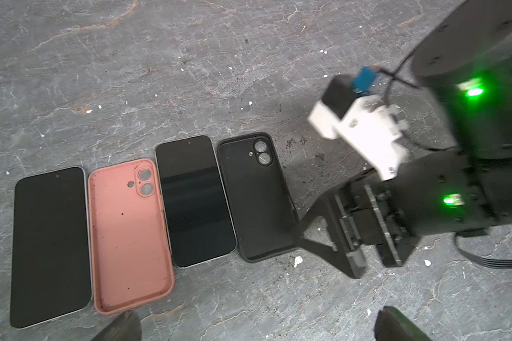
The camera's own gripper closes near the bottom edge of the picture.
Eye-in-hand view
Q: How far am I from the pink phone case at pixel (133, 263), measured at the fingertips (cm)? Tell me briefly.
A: Around 22.5 centimetres to the pink phone case at pixel (133, 263).
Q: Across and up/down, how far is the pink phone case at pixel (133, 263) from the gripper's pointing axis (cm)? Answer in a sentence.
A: The alignment correction needed for the pink phone case at pixel (133, 263) in the tool frame is 13.1 centimetres left and 10.8 centimetres down.
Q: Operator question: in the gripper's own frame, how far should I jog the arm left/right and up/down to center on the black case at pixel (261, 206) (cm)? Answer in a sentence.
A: The in-plane displacement from the gripper axis to the black case at pixel (261, 206) amounts to 0.6 centimetres right and 8.1 centimetres down.
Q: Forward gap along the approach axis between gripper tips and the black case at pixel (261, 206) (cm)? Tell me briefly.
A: Looks like 21.0 centimetres.
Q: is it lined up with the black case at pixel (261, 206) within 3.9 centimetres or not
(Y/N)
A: N
